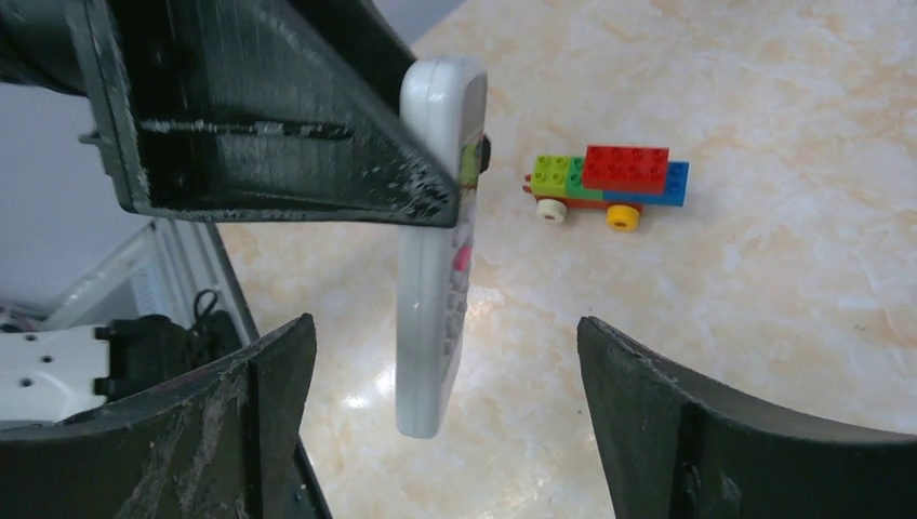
The distance from the fingertips to the colourful toy-brick train is 11 inches.
In the gripper's forward direction, the gap from the tips to the remote control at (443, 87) measures 1 inch.
